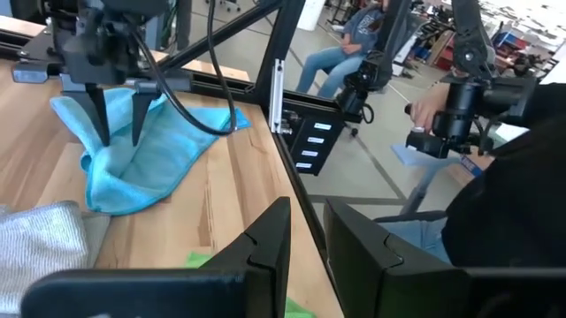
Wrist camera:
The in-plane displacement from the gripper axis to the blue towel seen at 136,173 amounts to 201 millimetres left and 83 millimetres down.
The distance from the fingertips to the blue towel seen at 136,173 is 324 millimetres.
